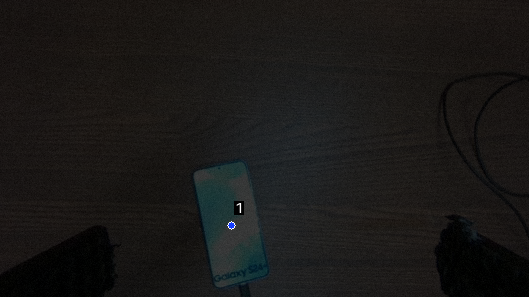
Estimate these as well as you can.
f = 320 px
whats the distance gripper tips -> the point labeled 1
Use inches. 13.7
